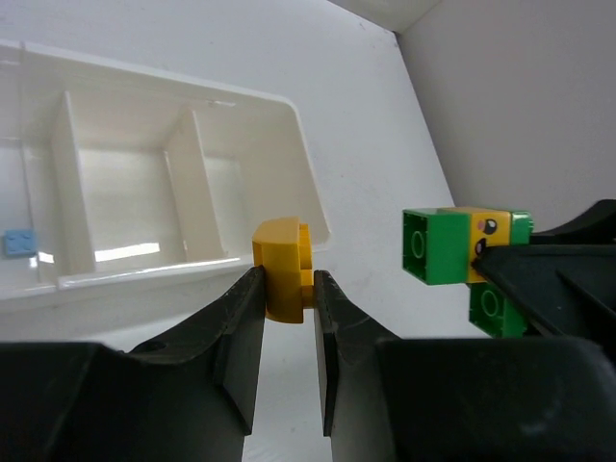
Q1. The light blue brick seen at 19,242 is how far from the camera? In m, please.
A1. 0.246 m

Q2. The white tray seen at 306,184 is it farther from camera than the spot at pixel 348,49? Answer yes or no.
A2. no

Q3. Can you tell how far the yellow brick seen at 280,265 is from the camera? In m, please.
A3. 0.143 m

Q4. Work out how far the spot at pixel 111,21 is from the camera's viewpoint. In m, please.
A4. 0.350 m

